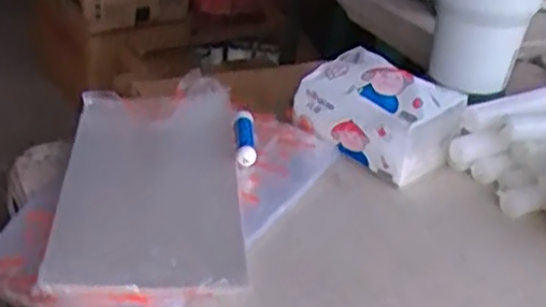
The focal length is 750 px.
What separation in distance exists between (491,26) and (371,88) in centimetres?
15.5

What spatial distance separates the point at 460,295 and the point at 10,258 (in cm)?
31.0

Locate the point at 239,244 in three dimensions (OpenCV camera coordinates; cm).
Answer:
(-2.3, 6.2, 51.8)

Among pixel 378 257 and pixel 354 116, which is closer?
pixel 378 257

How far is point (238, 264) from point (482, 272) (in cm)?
18.3

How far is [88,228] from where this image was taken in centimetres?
50.9

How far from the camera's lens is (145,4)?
1.93 m

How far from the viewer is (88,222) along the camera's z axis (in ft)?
1.68

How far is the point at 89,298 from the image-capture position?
464 millimetres

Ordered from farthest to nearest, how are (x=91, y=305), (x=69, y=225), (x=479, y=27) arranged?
(x=479, y=27)
(x=69, y=225)
(x=91, y=305)

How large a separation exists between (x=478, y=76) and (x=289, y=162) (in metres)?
0.23

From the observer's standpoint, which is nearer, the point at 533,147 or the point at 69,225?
the point at 69,225

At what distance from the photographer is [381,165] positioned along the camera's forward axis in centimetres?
61.6

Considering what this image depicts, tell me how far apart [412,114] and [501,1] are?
0.549 feet

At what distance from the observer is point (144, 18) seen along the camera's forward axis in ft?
6.40

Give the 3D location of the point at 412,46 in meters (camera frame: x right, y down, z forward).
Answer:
(0.209, -0.161, 1.136)

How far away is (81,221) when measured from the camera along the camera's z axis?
513 mm

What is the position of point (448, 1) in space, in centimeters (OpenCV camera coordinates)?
(16.3, -14.1, 70.3)

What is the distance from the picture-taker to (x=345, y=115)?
25.23 inches

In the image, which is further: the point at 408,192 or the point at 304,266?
the point at 408,192

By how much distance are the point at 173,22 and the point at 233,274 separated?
63.31 inches

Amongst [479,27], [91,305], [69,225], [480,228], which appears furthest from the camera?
[479,27]

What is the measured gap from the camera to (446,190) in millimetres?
635
